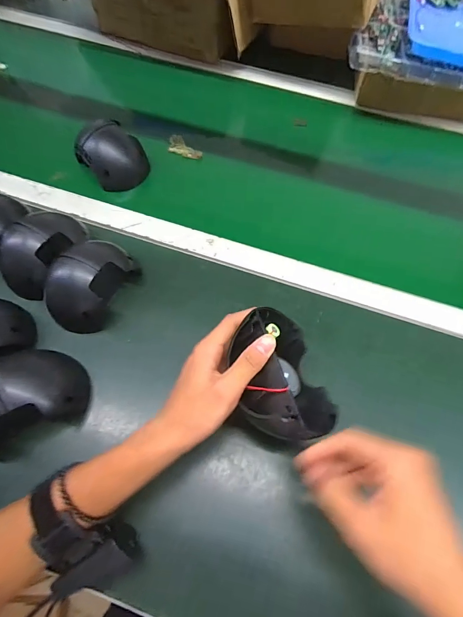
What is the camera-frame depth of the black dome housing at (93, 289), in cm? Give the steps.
Opposite edges: (114, 244), (59, 325)
True span across the view ≈ 12.7 cm
Span in the image = √((114 − 59)² + (325 − 244)²) = 98 px
Focal length ≈ 360 px
Depth = focal length × true span ÷ span in the image = 360 × 12.7 ÷ 98 = 46.7 cm
